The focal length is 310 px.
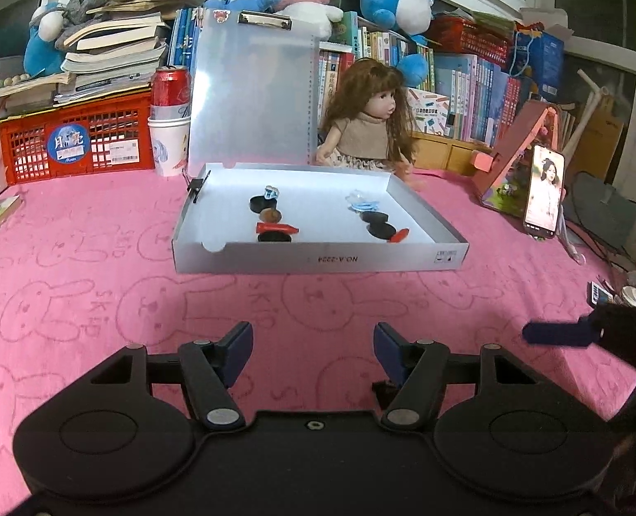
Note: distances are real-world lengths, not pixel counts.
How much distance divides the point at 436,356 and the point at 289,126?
49.3cm

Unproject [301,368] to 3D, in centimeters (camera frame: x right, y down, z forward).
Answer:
(-1.1, 7.4, 19.8)

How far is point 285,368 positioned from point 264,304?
0.064 meters

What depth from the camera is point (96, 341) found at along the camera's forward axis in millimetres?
177

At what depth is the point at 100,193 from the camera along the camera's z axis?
1.235 ft

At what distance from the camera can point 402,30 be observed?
0.537 meters

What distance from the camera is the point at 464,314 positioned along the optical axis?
265mm

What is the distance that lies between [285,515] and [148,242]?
31.2 centimetres

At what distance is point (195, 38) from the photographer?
0.398m

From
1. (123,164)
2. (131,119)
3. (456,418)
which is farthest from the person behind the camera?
(123,164)

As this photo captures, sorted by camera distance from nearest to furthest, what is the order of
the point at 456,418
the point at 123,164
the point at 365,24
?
1. the point at 456,418
2. the point at 123,164
3. the point at 365,24

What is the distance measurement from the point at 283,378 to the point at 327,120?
1.551ft

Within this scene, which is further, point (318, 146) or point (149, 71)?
point (318, 146)

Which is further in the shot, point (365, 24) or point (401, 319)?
point (365, 24)

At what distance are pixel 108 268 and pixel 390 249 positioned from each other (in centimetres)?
27.2

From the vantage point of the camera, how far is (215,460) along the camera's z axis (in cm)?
4.6

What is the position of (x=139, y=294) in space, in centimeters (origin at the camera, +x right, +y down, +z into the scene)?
(-14.9, 3.1, 22.6)

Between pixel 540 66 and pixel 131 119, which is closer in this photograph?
pixel 131 119

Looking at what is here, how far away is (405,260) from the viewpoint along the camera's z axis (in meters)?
0.298

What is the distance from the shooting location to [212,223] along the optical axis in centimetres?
33.1

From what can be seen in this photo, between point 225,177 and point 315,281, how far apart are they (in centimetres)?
24.7

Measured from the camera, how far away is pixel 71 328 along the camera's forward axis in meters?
0.179

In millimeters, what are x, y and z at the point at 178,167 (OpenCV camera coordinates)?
(-232, -150, 460)
